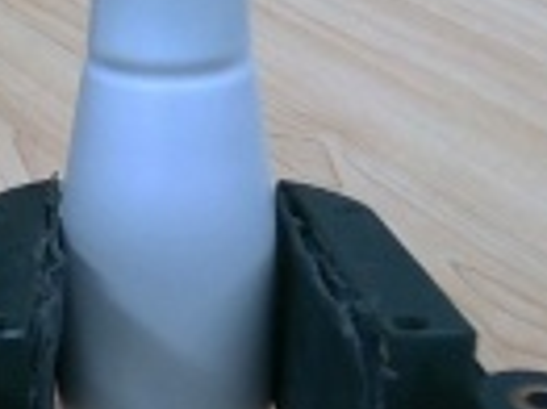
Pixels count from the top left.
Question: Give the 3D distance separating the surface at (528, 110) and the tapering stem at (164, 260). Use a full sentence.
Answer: The segment joining the surface at (528, 110) and the tapering stem at (164, 260) has a length of 239mm.

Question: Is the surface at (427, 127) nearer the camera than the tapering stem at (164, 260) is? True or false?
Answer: false

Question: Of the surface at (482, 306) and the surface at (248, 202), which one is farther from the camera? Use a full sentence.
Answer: Between the surface at (482, 306) and the surface at (248, 202), the one that lies farther from the camera is the surface at (482, 306).

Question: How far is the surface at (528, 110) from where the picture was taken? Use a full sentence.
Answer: The camera sees the surface at (528, 110) at a depth of 306mm.

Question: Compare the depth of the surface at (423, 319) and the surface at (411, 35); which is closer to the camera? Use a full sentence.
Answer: The surface at (423, 319) and the surface at (411, 35) differ in depth, and the closer of them is the surface at (423, 319).

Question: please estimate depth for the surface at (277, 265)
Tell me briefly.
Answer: The surface at (277, 265) lies at roughly 96mm from the camera.

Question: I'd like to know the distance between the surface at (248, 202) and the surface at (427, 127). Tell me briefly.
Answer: Straight-line distance, the surface at (248, 202) to the surface at (427, 127): 213mm.

